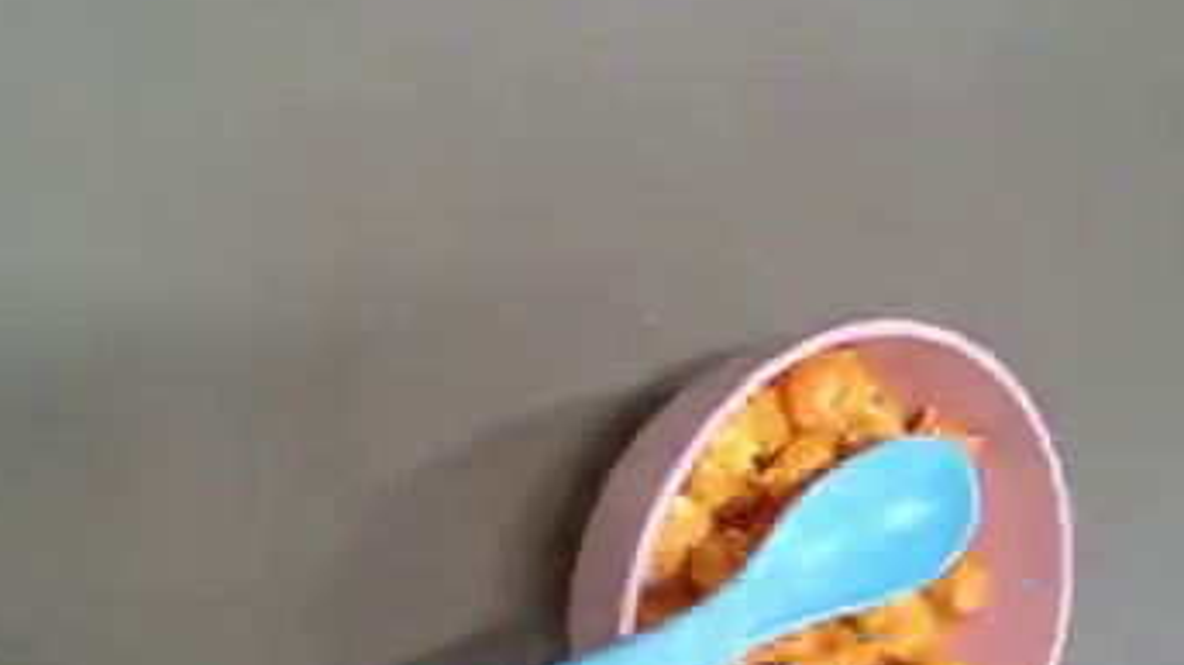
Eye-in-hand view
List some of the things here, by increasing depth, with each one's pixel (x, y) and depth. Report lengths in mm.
- orange snack piece: [686, 522], 290 mm
- orange snack piece: [662, 601], 295 mm
- orange snack piece: [724, 553], 295 mm
- orange snack piece: [721, 490], 295 mm
- orange snack piece: [820, 391], 301 mm
- orange snack piece: [803, 459], 305 mm
- orange snack piece: [903, 628], 330 mm
- orange snack piece: [968, 587], 334 mm

